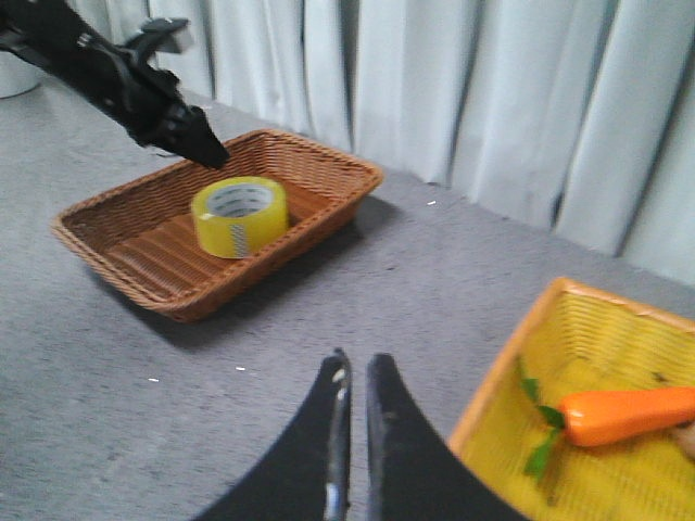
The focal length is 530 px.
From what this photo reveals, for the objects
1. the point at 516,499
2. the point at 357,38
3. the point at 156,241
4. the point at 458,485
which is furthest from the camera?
the point at 357,38

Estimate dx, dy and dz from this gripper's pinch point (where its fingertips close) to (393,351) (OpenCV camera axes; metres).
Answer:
(0.040, 0.069, 0.406)

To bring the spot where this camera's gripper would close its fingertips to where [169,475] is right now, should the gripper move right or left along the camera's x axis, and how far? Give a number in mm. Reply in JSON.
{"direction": "left", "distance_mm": 144}

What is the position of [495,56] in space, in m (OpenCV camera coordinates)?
(0.168, -0.224, 0.623)

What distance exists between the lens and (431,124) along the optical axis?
2.368ft

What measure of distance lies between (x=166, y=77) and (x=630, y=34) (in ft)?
1.446

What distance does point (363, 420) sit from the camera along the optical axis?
46.0 cm

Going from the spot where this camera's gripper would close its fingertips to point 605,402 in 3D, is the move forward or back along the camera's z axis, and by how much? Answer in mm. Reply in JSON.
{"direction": "forward", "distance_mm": 298}

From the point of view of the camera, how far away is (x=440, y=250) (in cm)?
65.3

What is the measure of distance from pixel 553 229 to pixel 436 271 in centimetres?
17.5

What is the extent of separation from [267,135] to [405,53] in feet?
0.744

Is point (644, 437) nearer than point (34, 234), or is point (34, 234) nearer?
point (644, 437)

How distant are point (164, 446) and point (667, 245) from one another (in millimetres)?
560

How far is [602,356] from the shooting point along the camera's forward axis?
49.3 centimetres

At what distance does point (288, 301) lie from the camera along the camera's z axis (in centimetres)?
58.1

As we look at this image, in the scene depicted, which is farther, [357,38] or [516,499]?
[357,38]

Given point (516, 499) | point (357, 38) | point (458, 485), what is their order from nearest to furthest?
point (458, 485) < point (516, 499) < point (357, 38)

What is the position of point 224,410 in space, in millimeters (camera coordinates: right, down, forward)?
(-112, 142, 469)

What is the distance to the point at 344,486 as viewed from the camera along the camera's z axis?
114 millimetres

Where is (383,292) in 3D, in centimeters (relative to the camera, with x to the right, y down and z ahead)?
(3.6, 4.8, 59.3)

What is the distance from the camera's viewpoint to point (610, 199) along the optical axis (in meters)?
0.605

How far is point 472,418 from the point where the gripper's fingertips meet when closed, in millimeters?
293

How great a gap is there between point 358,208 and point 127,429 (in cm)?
39.6

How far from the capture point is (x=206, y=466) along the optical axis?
0.427 metres

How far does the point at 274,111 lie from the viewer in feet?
3.056

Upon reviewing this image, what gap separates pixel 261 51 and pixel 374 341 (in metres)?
0.559

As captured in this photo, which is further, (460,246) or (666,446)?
(460,246)
